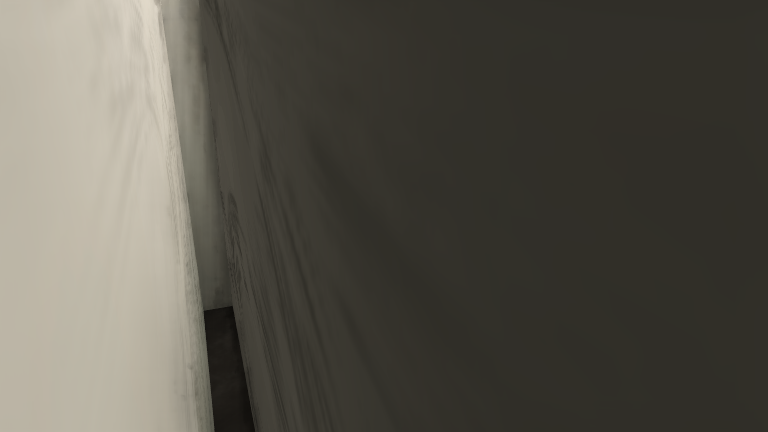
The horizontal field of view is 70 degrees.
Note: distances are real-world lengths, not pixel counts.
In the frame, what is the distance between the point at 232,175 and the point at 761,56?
159.7 centimetres

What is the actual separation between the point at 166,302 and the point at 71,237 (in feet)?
1.763

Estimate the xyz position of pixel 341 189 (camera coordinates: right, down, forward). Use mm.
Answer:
(-30, -19, 387)

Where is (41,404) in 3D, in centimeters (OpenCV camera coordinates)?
(-12.7, 7.0, 20.2)

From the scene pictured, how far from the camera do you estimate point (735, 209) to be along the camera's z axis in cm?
10.3

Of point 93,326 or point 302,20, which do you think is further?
point 302,20

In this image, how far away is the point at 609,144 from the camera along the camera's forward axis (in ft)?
0.432

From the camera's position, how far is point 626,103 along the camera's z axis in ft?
0.410

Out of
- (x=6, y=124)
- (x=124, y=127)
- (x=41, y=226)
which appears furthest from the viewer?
(x=124, y=127)

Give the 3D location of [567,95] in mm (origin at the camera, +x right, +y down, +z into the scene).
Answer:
(48, -32, 144)

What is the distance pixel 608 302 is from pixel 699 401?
0.030 m

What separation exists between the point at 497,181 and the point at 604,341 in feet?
0.208

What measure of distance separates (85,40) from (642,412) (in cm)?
42.0

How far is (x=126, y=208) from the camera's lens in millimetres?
495

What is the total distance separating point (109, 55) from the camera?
0.513m

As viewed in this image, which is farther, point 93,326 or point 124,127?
point 124,127

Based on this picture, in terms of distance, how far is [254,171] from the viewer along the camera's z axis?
3.171 feet

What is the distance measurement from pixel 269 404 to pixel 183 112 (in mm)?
1722

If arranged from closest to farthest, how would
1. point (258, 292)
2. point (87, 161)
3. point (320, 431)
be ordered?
1. point (87, 161)
2. point (320, 431)
3. point (258, 292)

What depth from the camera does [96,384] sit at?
29.3 cm

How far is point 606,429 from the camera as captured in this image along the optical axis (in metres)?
0.146

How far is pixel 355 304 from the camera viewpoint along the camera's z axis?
0.389 metres

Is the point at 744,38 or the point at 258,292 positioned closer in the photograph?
the point at 744,38
